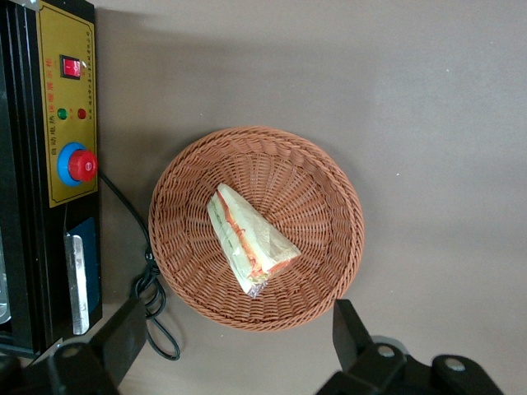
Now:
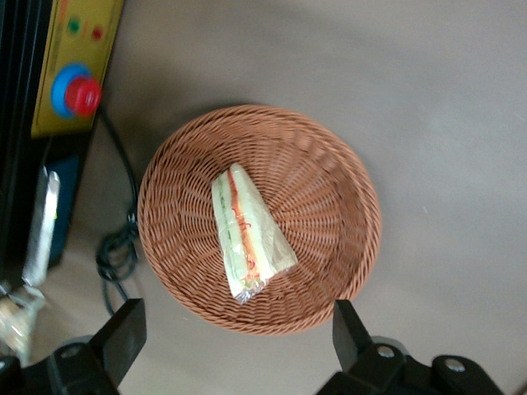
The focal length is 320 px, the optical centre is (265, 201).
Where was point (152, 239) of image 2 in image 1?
[171, 269]
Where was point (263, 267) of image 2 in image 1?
[263, 260]
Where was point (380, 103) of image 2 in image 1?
[326, 96]
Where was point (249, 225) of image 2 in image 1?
[243, 230]
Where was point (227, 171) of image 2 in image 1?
[216, 192]
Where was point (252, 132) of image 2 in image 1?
[227, 153]
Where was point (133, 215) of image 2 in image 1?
[150, 254]
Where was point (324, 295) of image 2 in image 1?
[333, 275]
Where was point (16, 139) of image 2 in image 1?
[39, 214]
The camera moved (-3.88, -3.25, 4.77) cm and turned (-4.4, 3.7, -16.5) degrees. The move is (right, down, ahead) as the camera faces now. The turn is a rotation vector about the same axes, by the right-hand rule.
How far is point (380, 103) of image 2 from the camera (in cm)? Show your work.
Same point in image 1: (326, 96)
Lens distortion: small
Without the rotation = (326, 96) rotated by (4.4, -3.7, 16.5) degrees = (337, 89)
Disparity in x = 337 - 380 = -43 px
Pixels from centre = 337 - 265 = 72 px
Depth = (focal length * move right - pixels from centre * move ahead) / disparity = (320 * (-3.88) - 72 * 4.77) / (-43) = (-1241.6 - 343.44) / (-43) = -1585.04 / (-43) = 36.9 cm
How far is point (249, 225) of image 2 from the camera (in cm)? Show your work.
Same point in image 1: (243, 230)
Lens distortion: small
Without the rotation = (243, 230) rotated by (4.4, -3.7, 16.5) degrees = (219, 195)
Disparity in x = 219 - 249 = -30 px
Pixels from centre = 219 - 265 = -46 px
Depth = (focal length * move right - pixels from centre * move ahead) / disparity = (320 * (-3.88) - (-46) * 4.77) / (-30) = (-1241.6 - (-219.42)) / (-30) = -1022.18 / (-30) = 34.1 cm
